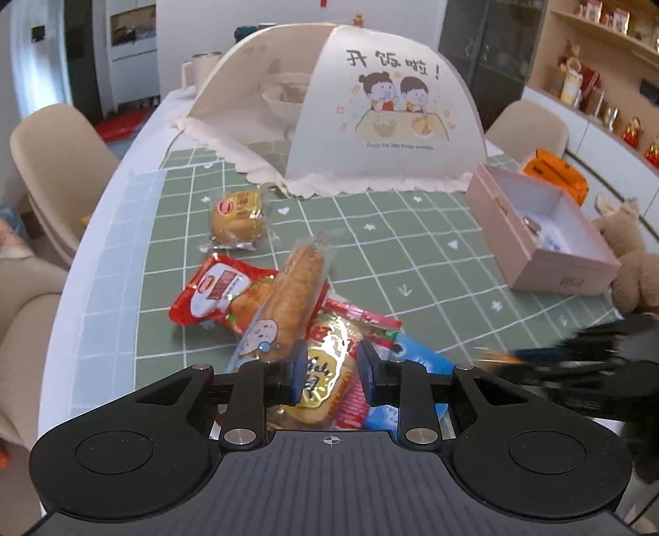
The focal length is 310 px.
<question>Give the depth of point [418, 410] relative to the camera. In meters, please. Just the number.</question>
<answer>0.071</answer>
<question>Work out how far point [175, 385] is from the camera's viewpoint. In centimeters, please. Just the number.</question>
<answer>7.9</answer>
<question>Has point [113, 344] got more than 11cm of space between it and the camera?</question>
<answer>Yep.</answer>
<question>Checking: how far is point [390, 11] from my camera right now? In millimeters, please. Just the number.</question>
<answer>1412</answer>
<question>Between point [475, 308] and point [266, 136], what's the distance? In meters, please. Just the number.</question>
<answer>0.462</answer>
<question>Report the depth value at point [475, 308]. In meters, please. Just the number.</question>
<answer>0.301</answer>
